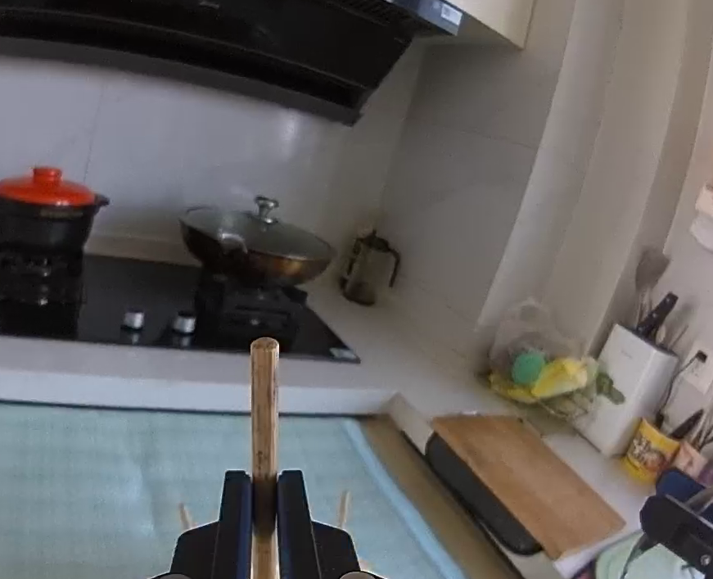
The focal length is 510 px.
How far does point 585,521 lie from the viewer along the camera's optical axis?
0.648 metres

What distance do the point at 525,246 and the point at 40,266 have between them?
0.960m

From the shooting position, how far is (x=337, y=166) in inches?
52.31

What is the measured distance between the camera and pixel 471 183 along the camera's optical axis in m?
1.136

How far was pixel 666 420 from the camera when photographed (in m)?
0.959

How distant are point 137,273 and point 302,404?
0.479 meters

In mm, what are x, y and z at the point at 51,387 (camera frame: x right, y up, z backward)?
(-408, -126, -582)

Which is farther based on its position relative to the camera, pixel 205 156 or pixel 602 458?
pixel 205 156

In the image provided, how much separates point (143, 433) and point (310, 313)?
0.547m

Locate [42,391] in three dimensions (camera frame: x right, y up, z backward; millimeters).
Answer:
(-419, -130, -577)

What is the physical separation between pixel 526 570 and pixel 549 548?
0.046 meters

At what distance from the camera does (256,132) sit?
1.188 m

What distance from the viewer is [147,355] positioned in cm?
71.9

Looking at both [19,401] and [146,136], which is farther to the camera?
[146,136]

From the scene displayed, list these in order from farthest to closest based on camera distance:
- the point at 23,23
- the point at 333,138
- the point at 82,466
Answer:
the point at 333,138 → the point at 23,23 → the point at 82,466

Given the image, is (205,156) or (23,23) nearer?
(23,23)

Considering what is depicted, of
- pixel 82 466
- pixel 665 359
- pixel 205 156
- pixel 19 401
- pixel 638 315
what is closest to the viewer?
pixel 82 466

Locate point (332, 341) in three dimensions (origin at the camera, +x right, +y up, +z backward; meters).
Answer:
(-0.047, -0.104, -1.007)

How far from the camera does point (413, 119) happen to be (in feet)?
4.383

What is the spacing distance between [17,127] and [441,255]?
3.339 feet

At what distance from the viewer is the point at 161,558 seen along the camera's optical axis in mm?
446

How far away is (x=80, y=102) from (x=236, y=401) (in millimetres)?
765

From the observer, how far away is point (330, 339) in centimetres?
101.4
